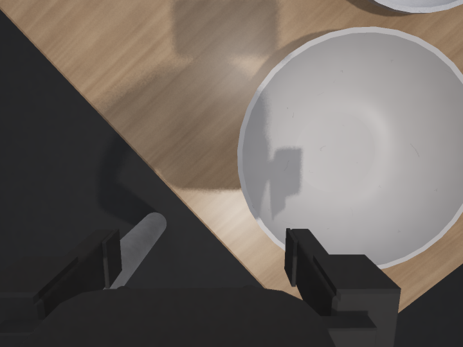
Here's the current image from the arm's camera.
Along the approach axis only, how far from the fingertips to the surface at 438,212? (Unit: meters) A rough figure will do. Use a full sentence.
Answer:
Depth-wise, along the approach, the surface at 438,212 lies in front of the fingers by 0.04m.
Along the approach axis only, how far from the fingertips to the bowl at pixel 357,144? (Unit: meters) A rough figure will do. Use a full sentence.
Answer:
Depth-wise, along the approach, the bowl at pixel 357,144 lies in front of the fingers by 0.07m.
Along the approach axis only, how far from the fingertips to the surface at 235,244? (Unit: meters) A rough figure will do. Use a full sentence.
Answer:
Depth-wise, along the approach, the surface at 235,244 lies in front of the fingers by 0.08m.
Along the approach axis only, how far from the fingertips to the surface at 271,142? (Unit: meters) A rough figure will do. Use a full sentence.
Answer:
Depth-wise, along the approach, the surface at 271,142 lies in front of the fingers by 0.07m.
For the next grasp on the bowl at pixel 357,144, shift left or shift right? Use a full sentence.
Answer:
Relative to the end effector, the bowl at pixel 357,144 falls on the right.
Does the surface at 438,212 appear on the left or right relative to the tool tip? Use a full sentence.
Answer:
Relative to the end effector, the surface at 438,212 falls on the right.
